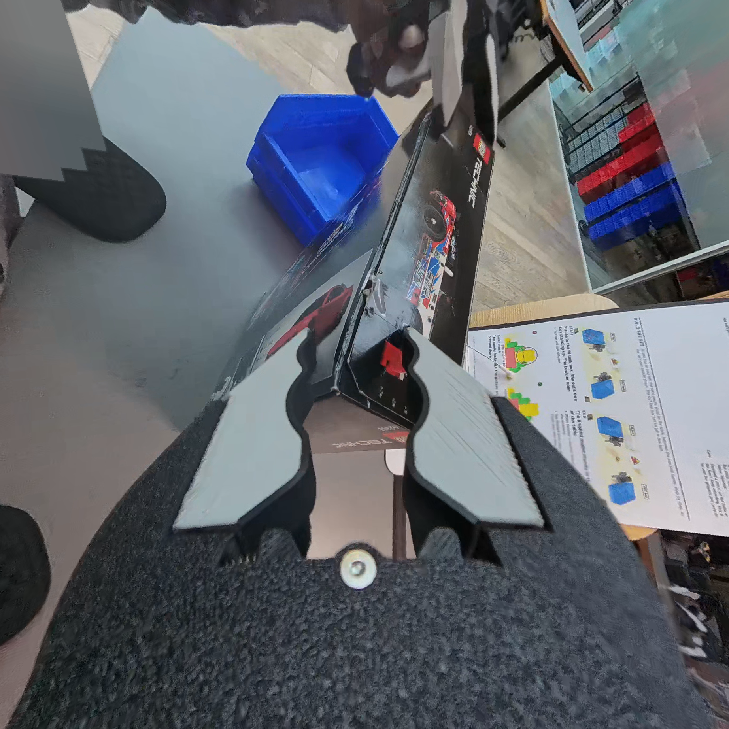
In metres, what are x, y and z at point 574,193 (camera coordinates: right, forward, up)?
(2.833, 4.336, 2.311)

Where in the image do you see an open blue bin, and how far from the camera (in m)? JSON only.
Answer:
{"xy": [322, 165], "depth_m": 0.644}

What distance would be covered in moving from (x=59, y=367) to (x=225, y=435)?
0.420m

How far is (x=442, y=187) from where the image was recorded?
20.8 cm

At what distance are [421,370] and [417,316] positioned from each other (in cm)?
6.4

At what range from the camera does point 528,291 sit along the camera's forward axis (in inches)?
108.12

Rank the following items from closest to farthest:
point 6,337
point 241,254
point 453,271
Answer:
point 453,271 → point 6,337 → point 241,254

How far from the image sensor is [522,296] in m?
2.642

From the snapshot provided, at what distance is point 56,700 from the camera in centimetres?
4.1

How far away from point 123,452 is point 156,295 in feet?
0.690

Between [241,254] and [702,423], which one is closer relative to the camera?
[702,423]

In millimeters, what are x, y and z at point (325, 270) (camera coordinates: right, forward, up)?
(-27, 220, 65)

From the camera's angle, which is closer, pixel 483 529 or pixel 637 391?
pixel 483 529

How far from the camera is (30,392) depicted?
34.1 cm

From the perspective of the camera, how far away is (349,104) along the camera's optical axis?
0.593 metres

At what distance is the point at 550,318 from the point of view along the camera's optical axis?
506 mm

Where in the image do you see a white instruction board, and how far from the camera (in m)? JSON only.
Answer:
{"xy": [639, 395], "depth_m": 0.419}

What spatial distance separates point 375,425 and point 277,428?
0.071 metres

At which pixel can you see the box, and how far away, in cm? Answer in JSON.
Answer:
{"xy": [429, 251], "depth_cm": 18.4}

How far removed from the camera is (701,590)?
4.137ft

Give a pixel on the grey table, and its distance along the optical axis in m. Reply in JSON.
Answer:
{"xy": [146, 312], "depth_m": 0.424}
